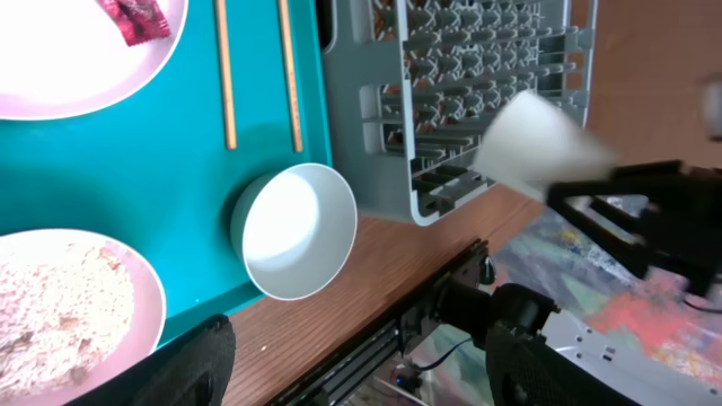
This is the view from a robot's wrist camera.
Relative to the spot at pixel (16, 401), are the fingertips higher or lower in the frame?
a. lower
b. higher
b. higher

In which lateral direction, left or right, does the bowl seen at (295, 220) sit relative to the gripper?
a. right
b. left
b. left

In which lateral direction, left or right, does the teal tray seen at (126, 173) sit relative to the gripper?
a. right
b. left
b. left

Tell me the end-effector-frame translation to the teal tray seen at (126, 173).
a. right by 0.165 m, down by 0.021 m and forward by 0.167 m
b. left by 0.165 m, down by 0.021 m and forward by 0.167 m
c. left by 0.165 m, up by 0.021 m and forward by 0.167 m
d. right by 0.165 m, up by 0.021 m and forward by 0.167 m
b. left by 0.165 m, down by 0.021 m and forward by 0.167 m

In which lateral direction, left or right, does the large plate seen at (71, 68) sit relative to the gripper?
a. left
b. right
a. left

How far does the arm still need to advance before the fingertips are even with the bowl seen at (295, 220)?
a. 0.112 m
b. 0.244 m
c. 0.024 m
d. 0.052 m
b. 0.244 m

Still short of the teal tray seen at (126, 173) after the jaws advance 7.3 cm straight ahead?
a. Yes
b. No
a. Yes

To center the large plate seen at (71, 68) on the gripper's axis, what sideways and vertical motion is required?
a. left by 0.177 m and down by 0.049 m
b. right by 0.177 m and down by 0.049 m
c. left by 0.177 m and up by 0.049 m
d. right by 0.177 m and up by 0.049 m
c. left by 0.177 m and up by 0.049 m

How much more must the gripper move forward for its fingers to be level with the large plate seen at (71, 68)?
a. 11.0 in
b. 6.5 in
b. 6.5 in

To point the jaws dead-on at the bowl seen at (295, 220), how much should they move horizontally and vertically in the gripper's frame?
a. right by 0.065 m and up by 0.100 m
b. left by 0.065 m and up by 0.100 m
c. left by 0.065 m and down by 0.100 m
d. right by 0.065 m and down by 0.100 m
c. left by 0.065 m and down by 0.100 m

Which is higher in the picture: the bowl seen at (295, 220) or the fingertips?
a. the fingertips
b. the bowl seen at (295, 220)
b. the bowl seen at (295, 220)

